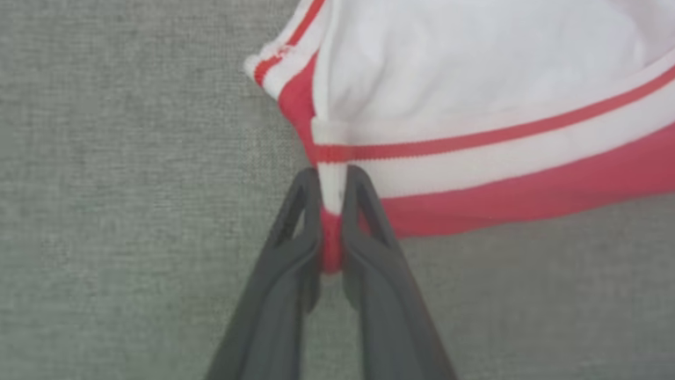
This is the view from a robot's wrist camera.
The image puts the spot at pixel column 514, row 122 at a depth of 0.140 m.
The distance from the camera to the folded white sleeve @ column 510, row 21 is 0.131 m.
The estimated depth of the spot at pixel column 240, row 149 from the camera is 0.142 m.
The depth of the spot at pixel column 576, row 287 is 0.149 m.
